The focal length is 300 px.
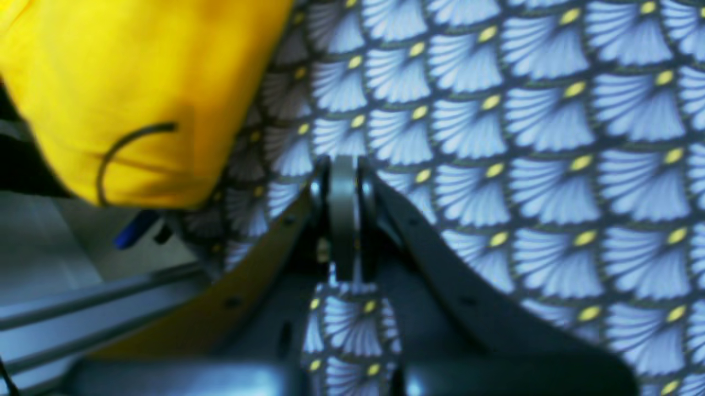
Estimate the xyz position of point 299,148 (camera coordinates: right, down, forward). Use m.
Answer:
(-0.026, -0.024, 0.147)

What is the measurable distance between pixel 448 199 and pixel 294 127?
0.080m

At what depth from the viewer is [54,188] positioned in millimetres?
790

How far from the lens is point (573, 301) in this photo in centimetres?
11.1

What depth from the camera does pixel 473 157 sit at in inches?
4.81

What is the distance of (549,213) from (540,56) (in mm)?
60

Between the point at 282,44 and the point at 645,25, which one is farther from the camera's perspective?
the point at 282,44

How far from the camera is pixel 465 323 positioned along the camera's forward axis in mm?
52

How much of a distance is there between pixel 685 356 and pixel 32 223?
1809 millimetres

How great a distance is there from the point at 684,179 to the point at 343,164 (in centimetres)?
11.6

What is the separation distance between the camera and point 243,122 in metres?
0.157

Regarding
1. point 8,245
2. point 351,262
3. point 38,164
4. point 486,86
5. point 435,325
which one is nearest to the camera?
point 435,325

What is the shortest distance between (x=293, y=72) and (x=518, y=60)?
99mm

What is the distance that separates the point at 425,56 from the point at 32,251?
5.431 ft

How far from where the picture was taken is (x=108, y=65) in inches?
4.14

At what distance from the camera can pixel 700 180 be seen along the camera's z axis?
0.099 m

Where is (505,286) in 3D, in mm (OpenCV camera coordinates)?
(60, 34, 118)

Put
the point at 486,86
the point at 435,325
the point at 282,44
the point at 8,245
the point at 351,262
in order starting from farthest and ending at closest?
1. the point at 8,245
2. the point at 282,44
3. the point at 486,86
4. the point at 351,262
5. the point at 435,325

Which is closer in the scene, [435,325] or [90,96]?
[435,325]

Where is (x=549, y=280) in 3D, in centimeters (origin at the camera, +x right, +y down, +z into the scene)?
(7.4, 3.1, 11.4)

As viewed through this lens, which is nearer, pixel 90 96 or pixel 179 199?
pixel 90 96

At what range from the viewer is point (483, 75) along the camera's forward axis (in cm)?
12.1

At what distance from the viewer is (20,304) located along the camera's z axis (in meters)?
0.187
